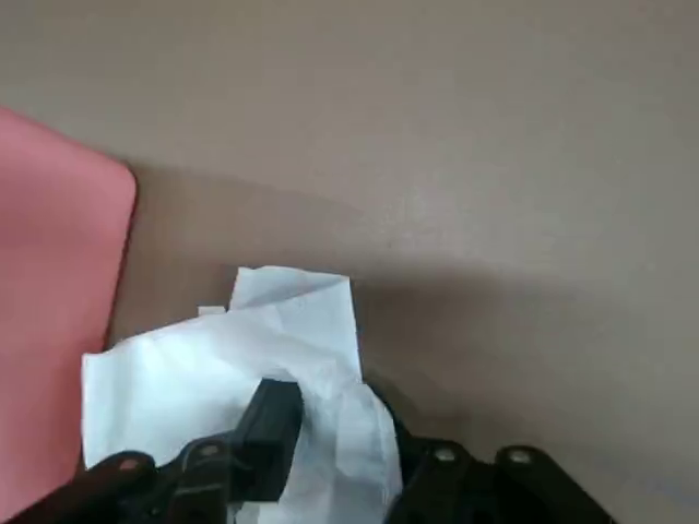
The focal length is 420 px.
Relative to the camera, the point at [641, 490] sits at a depth of 15.0 cm.
The point at [142, 237] lies at a distance from the tissue at [286, 344] of about 8.3 cm.
In the real scene, the point at [120, 145] and the point at [241, 368] are separated by 11.2 cm, point to point.
In this photo, of the point at [120, 145] and the tissue at [286, 344], the more distant one is the point at [120, 145].
From the lens, the point at [632, 443] is about 15.1 cm away.
A straight line from the point at [641, 490] to the point at [632, 443] would be 1.7 cm long.
Of the point at [142, 237] and the point at [241, 368], the lower depth value goes to the point at [241, 368].
The photo places the point at [289, 182] at a depth of 17.0 cm.
